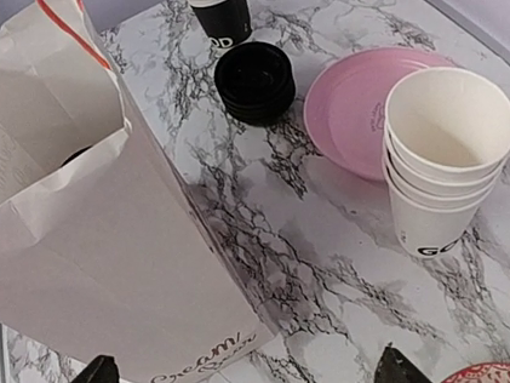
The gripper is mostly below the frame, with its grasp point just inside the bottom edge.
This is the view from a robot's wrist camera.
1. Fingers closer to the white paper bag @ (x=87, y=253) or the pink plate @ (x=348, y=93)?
The answer is the white paper bag.
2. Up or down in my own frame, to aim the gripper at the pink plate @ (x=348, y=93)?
In the gripper frame, pointing straight at the pink plate @ (x=348, y=93) requires the gripper to move down.
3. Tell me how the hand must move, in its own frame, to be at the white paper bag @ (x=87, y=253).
Move 0.068 m left, 0.021 m down and 0.075 m forward.
